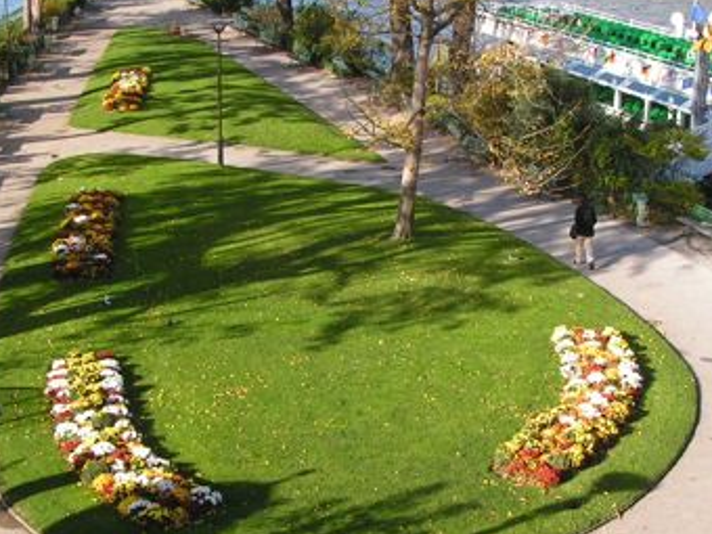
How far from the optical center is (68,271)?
23.9 m

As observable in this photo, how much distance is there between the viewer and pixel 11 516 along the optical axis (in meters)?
16.2

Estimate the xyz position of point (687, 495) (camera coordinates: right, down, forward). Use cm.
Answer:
(443, 305, 1692)

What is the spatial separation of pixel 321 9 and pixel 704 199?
20865 millimetres

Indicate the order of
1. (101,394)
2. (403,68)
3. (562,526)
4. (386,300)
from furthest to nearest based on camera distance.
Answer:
(403,68)
(386,300)
(101,394)
(562,526)

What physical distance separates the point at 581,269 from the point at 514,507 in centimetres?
963

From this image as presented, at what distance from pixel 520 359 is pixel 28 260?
10.00 meters

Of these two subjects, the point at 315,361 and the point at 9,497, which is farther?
the point at 315,361

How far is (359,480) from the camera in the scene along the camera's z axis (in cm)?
1699

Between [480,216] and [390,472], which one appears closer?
[390,472]

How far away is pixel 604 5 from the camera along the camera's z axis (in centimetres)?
6248

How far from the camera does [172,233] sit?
26.5 m

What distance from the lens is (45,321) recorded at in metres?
22.1

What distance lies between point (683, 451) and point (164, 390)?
7743mm

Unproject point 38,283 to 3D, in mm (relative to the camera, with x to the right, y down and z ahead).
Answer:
(-5801, 307, 23759)

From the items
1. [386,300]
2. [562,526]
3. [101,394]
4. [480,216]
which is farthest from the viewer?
[480,216]

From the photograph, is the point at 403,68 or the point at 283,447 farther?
the point at 403,68

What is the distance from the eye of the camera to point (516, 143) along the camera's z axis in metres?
28.0

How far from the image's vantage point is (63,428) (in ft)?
58.5

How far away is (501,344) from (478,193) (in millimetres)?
8967

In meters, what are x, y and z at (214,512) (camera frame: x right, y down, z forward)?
(-1.77, 3.07, 16.14)

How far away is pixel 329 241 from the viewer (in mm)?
26100

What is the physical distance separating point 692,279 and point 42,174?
15.5 meters
